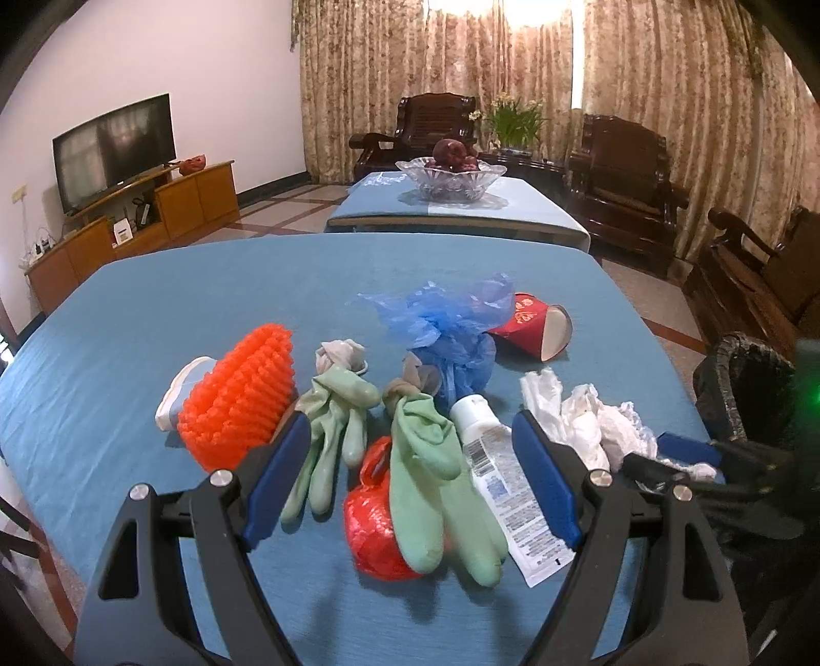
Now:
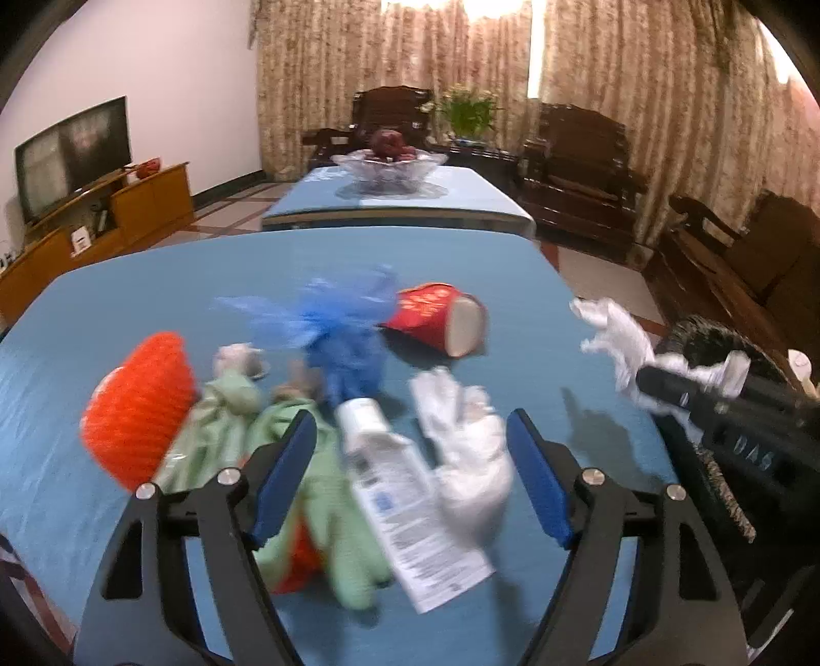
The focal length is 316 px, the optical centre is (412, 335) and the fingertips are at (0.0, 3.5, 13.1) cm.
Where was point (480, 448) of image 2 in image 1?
[589, 437]
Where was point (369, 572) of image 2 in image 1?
[496, 550]
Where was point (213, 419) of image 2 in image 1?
[324, 412]
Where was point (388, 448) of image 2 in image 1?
[501, 440]
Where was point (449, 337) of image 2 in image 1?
[542, 343]
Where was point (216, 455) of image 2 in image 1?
[331, 447]
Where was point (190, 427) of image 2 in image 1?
[302, 420]
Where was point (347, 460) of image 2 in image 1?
[466, 451]
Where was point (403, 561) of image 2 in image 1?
[516, 540]
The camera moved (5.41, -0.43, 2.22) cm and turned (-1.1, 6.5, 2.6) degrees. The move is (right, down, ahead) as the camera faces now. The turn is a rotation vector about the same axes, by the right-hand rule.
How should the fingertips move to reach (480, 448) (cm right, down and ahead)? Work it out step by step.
Same point in image 1: (589, 437)
Lens distortion: too large to triangulate
Depth by eye ≈ 15.6 cm
Right of the camera ≈ 3.6 cm
Down from the camera ≈ 5.9 cm
From the fingertips = (right, down, depth) − fingertips = (3.6, 5.9, 15.6) − (0.0, 3.5, 13.1) = (3.6, 2.4, 2.5) cm
Is that point where the fingertips would close? no
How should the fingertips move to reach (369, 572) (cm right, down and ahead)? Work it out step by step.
Same point in image 1: (496, 550)
Lens distortion: too large to triangulate
Depth by eye ≈ 12.1 cm
Right of the camera ≈ -2.1 cm
Down from the camera ≈ 11.6 cm
From the fingertips = (right, down, depth) − fingertips = (-2.1, 11.6, 12.1) − (0.0, 3.5, 13.1) = (-2.1, 8.1, -1.0) cm
Is that point where the fingertips would close? no
